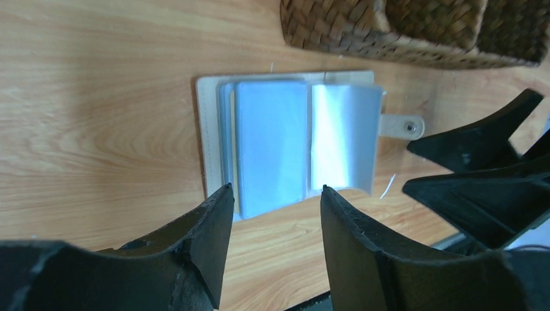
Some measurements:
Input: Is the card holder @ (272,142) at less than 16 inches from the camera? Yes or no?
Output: Yes.
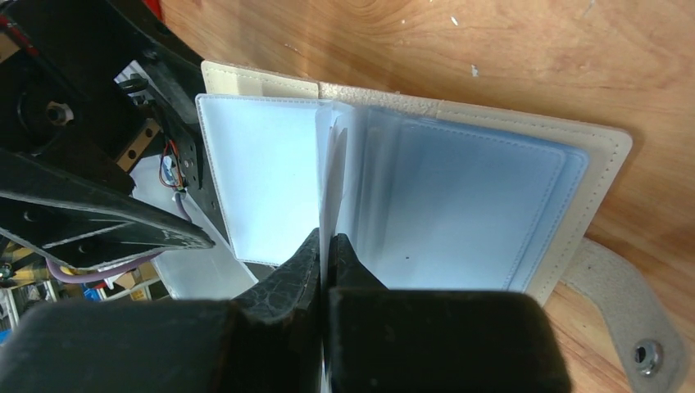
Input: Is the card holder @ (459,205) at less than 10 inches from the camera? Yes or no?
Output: Yes.
